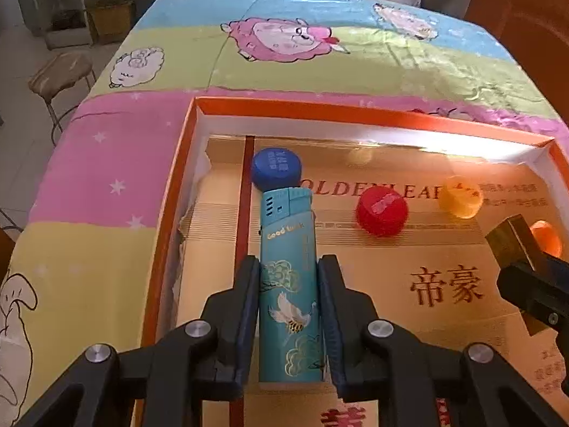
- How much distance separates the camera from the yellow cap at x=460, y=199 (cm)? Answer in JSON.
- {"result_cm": 19.3}
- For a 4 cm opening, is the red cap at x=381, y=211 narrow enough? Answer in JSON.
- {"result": true}
